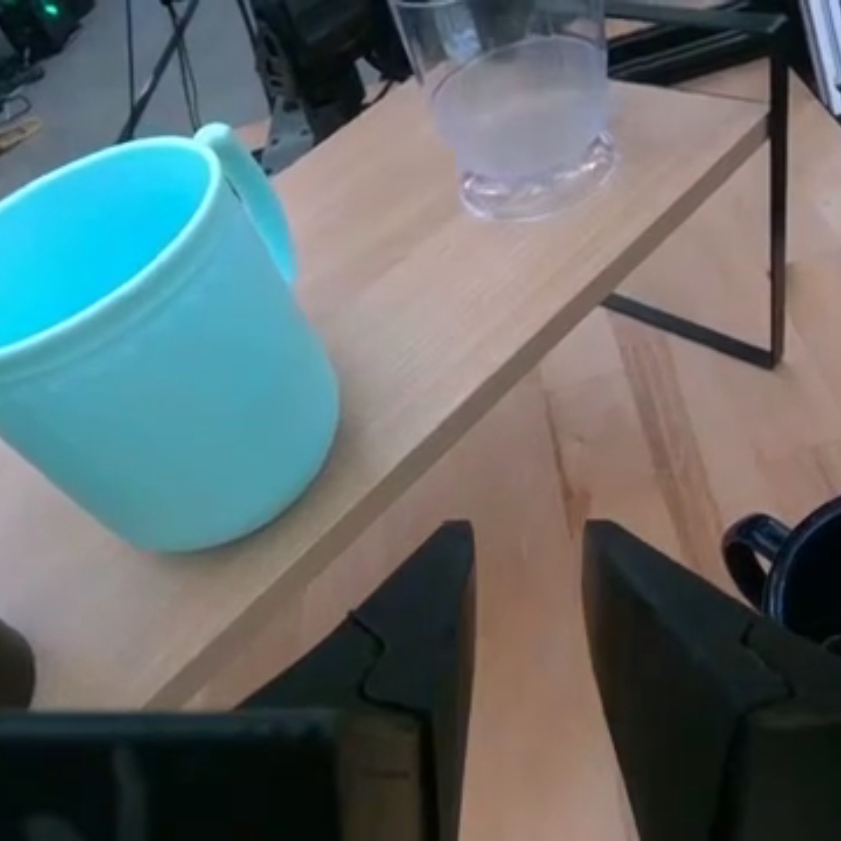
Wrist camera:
Question: Move the jaws to point at the cyan mug at pixel (99, 316): how far each way, in centimeters? Use a full sentence.
Answer: Getting the TCP in line with the cyan mug at pixel (99, 316) takes 8.4 cm left and 2.4 cm up.

Question: vertical offset, wrist-cam image, gripper line to the thin dark bracket at pixel (765, 33)
In centimeters, please. Use a full sentence.
Answer: Looking through the wrist camera, the vertical separation between the gripper's forward line and the thin dark bracket at pixel (765, 33) is 9.7 cm up.

Question: How far left or right of the fingertips is the thin dark bracket at pixel (765, 33), in centimeters? Use a full sentence.
Answer: The left/right gap between the gripper fingers and the thin dark bracket at pixel (765, 33) measures 9.8 cm right.

Question: How far ahead, along the approach direction, is the thin dark bracket at pixel (765, 33) from the gripper fingers, in centimeters? Use a full sentence.
Answer: The axial distance from the jaws to the thin dark bracket at pixel (765, 33) is 20.4 cm.

Question: Is the gripper going to be short of the cyan mug at pixel (99, 316) even after moving 10 cm in the direction it points? True or false?
Answer: False

